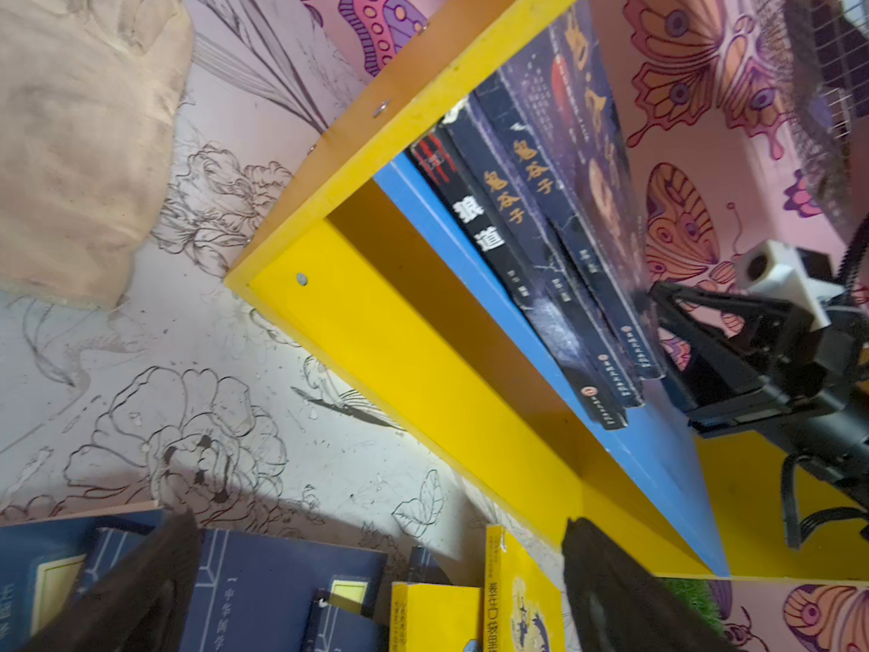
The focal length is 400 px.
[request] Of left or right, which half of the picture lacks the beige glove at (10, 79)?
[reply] right
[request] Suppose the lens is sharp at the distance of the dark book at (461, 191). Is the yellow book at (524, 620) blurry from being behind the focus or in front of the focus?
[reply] behind the focus
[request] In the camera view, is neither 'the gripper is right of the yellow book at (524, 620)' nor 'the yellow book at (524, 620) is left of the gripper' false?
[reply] no
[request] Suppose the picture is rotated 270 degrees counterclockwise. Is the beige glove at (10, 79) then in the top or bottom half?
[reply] top
